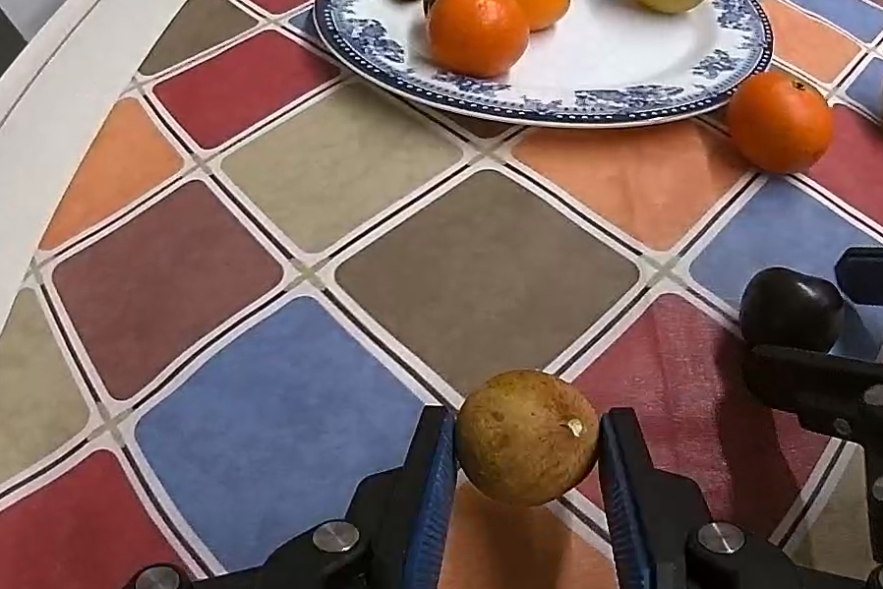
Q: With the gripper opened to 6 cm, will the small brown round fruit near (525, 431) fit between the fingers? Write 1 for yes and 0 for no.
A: 1
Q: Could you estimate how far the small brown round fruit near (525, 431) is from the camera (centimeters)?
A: ~10.5 cm
